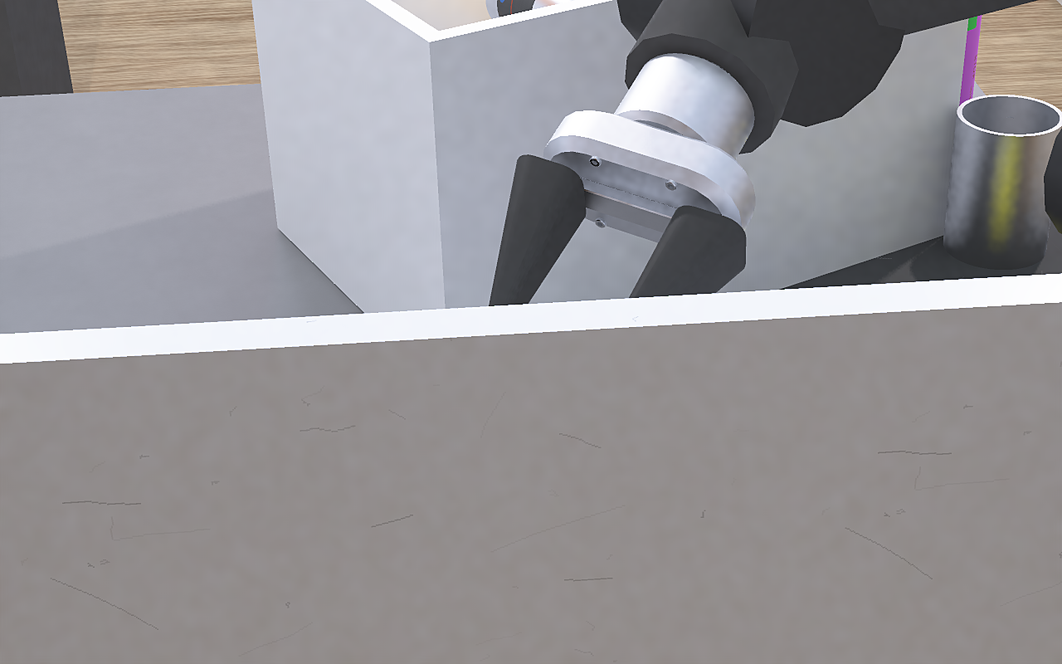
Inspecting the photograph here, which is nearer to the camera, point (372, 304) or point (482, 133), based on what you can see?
point (482, 133)

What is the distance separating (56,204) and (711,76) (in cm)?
67.3

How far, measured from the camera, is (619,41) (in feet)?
3.134

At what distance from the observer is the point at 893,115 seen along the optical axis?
1090mm

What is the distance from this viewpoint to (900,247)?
1.148 meters

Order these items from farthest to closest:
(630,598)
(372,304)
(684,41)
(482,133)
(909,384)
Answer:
(372,304)
(482,133)
(684,41)
(630,598)
(909,384)

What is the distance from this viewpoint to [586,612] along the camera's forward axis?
650mm

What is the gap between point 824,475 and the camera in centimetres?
62.6

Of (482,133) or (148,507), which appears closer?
(148,507)

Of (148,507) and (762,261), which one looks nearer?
(148,507)

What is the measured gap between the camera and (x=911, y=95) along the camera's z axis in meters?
1.090

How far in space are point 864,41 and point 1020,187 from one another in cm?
36.8

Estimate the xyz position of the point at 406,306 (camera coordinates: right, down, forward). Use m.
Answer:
(-0.074, -0.015, 1.026)

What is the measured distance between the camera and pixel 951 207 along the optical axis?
1.128 metres

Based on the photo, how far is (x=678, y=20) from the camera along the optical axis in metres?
0.731

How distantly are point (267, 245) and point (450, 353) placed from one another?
61.6cm

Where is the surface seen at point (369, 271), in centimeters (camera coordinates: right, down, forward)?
(-10.0, -3.7, 106.5)

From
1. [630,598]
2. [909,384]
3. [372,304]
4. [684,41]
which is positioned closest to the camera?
[909,384]

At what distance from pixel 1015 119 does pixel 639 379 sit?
624 millimetres

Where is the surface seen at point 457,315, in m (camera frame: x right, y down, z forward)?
(-0.026, -0.006, 0.598)

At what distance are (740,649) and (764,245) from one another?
0.458 meters

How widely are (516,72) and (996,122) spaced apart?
1.240 ft

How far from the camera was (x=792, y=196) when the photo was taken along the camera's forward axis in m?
1.076
